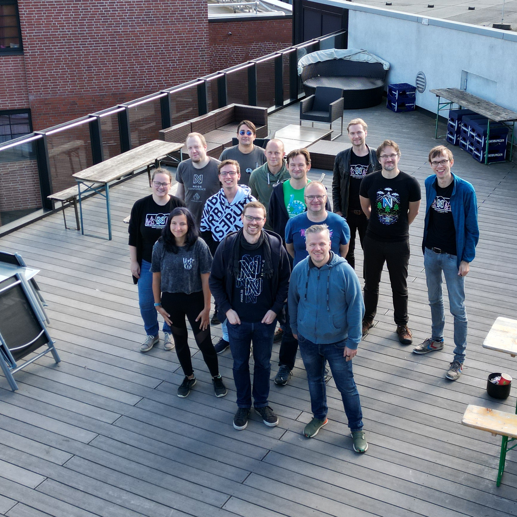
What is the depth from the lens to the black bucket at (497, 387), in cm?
557.4
